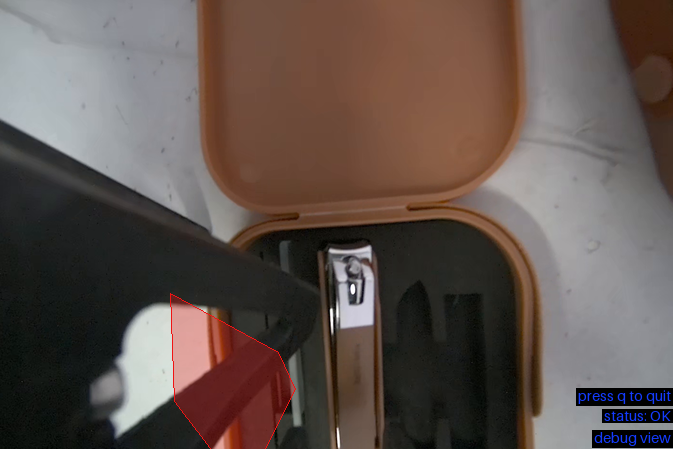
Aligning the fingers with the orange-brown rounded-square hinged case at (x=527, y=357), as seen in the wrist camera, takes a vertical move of 0.7 inches up.
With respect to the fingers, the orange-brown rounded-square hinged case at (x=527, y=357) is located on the right.
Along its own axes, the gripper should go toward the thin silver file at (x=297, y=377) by 0.6 inches left and 0.2 inches up.
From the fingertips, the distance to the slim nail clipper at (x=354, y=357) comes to 0.9 inches.
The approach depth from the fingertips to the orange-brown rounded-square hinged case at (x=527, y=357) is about 0.6 inches.
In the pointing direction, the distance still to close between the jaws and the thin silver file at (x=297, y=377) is 0.8 inches.
